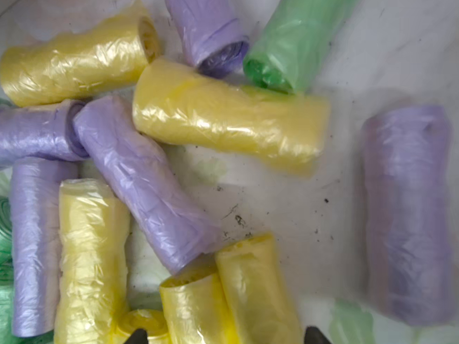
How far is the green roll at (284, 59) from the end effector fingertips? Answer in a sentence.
The gap between the jaw tips and the green roll at (284, 59) is about 12.2 cm.
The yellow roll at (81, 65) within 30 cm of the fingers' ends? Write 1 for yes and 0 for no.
1
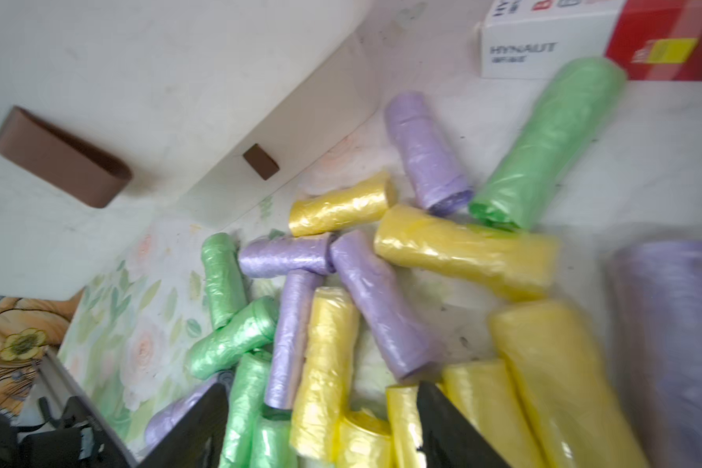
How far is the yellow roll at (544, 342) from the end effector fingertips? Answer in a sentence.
The gap between the jaw tips and the yellow roll at (544, 342) is about 12.1 cm.
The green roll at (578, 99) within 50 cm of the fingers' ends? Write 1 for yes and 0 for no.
1
